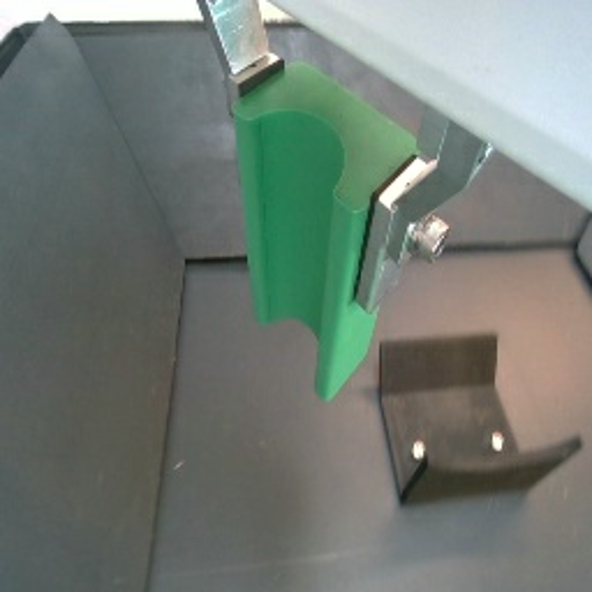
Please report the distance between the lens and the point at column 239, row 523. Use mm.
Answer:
300 mm or so.
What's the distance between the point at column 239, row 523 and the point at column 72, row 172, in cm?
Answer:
Straight line: 28.6 cm.
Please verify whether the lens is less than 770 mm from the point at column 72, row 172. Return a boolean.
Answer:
true
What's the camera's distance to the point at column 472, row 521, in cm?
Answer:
The depth is 30.7 cm.
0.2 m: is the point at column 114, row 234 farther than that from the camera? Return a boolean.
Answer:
true
